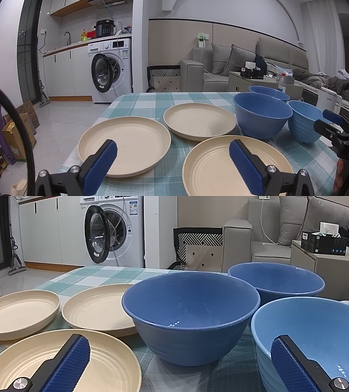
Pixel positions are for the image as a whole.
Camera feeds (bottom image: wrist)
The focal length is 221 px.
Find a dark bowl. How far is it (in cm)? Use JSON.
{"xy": [190, 314], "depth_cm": 33.0}
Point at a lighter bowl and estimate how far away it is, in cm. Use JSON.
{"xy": [328, 350], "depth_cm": 21.4}
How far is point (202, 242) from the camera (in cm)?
218.8
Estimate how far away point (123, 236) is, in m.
1.77
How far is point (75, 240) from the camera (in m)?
2.03
